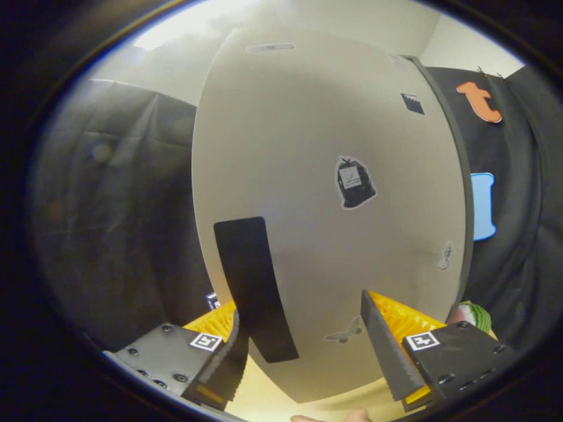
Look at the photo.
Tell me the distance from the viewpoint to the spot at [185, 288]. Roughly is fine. 64 cm
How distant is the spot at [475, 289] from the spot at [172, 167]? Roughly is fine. 143 cm
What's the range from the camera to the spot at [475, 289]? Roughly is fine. 42 cm
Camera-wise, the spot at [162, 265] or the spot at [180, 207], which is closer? The spot at [162, 265]
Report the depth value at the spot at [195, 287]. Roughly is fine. 66 cm
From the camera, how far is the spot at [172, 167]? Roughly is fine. 69 cm
